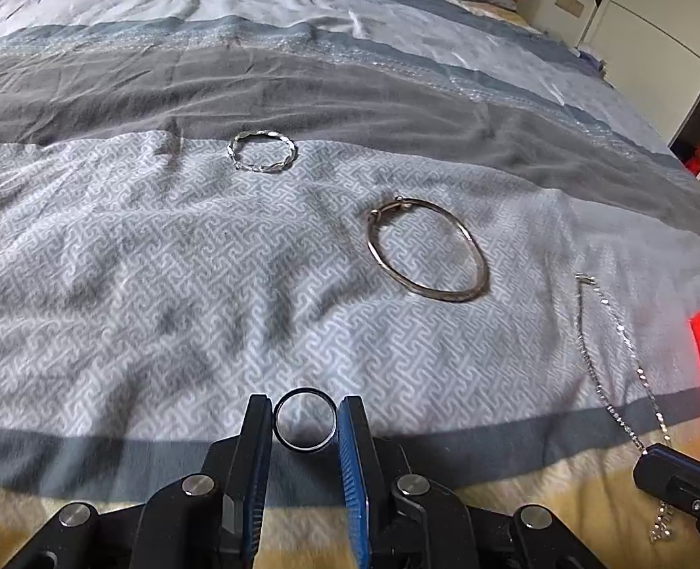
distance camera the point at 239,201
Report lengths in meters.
It's roughly 0.192 m from the lens.
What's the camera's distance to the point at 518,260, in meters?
I'd say 0.231 m.
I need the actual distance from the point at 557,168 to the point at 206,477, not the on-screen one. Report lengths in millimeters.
It comes to 378 mm.
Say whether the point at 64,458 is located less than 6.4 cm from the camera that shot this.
no
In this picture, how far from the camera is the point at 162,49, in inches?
About 11.5 in from the camera.
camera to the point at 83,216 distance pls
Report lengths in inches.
6.3 in.
